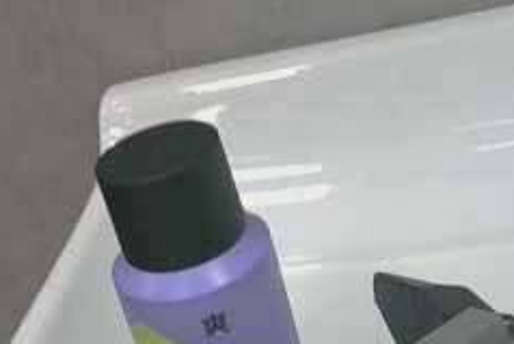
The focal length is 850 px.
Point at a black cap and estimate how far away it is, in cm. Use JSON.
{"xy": [167, 187], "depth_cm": 19.8}
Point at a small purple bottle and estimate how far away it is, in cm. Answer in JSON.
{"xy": [197, 269], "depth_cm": 20.3}
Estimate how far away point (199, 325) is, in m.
0.204
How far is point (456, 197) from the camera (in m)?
0.331
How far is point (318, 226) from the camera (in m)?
0.346
